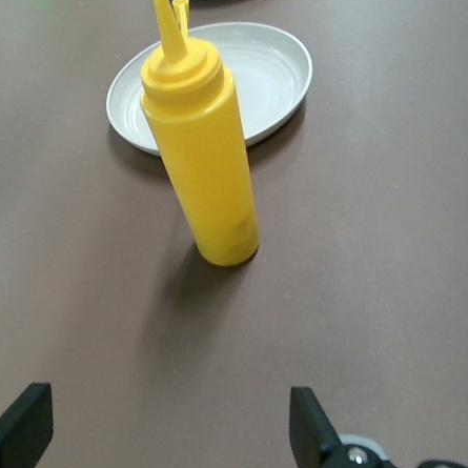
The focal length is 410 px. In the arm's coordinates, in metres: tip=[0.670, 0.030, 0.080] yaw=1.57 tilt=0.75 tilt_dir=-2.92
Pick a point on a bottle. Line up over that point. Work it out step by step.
Bottle: at (204, 162)
Going straight down, the gripper lands at: (212, 433)
Offset right in the image ≈ 0.018 m
Offset up in the image ≈ 0.109 m
Image right, in the arm's axes = (cos(yaw), sin(yaw)) = (cos(1.57), sin(1.57)) = (0.001, 1.000)
Image up, in the arm's axes = (-sin(yaw), cos(yaw)) = (-1.000, 0.001)
Move = offset right × image right + offset up × image up = 0.018 × (0.001, 1.000) + 0.109 × (-1.000, 0.001) = (-0.109, 0.018) m
Goal = tip + move = (0.670, 0.030) + (-0.109, 0.018) = (0.561, 0.048) m
Length of the move = √((-0.109)² + 0.018²) = 0.110 m
Lined up to begin with (within 0.02 m)? 0.110 ≥ 0.02, so no
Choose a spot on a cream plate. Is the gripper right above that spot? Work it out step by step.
Cream plate: at (278, 72)
Going straight down, the gripper lands at: (212, 433)
Offset right in the image ≈ 0.077 m
Offset up in the image ≈ 0.319 m
Image right, in the arm's axes = (cos(yaw), sin(yaw)) = (cos(1.57), sin(1.57)) = (0.001, 1.000)
Image up, in the arm's axes = (-sin(yaw), cos(yaw)) = (-1.000, 0.001)
Move = offset right × image right + offset up × image up = 0.077 × (0.001, 1.000) + 0.319 × (-1.000, 0.001) = (-0.319, 0.077) m
Goal = tip + move = (0.670, 0.030) + (-0.319, 0.077) = (0.351, 0.107) m
Length of the move = √((-0.319)² + 0.077²) = 0.328 m
Lined up (within 0.02 m)? 0.328 ≥ 0.02, so no
